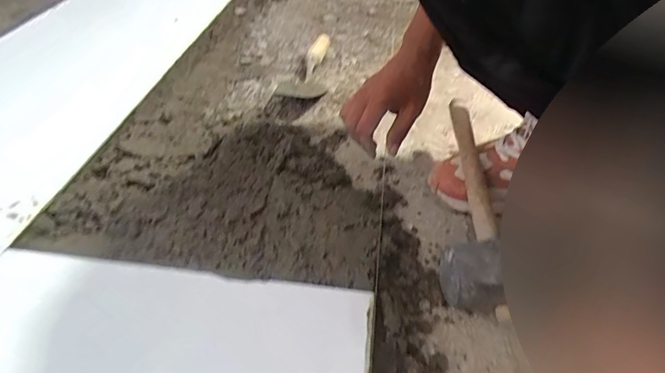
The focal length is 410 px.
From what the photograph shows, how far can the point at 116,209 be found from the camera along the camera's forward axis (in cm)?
50.4

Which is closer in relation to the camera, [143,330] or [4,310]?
[4,310]

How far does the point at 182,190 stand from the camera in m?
0.52

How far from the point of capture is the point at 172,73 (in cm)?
76.7

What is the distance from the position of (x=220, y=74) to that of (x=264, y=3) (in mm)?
428

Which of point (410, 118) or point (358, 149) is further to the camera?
point (358, 149)

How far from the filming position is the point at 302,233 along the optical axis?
0.47 meters

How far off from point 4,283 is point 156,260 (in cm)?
15.4

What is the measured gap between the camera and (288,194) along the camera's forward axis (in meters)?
0.51

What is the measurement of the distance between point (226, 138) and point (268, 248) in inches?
7.99

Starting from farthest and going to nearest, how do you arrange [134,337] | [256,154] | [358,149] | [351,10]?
[351,10]
[358,149]
[256,154]
[134,337]

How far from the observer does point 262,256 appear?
445mm

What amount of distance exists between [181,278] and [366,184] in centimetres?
28.0

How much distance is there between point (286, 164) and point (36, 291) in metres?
0.31

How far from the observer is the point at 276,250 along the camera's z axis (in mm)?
449

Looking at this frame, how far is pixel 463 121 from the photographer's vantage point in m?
0.56

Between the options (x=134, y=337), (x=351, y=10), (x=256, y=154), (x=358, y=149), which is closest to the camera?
(x=134, y=337)

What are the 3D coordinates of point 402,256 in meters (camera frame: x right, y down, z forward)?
(0.080, 0.081, 0.468)

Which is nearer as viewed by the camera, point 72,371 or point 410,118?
point 72,371

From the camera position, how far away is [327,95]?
0.78m

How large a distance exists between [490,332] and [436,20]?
0.33 metres

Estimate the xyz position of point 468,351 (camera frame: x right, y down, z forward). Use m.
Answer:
(0.137, 0.166, 0.407)

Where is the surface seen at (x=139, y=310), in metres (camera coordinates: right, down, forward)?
(-0.222, 0.143, 0.470)
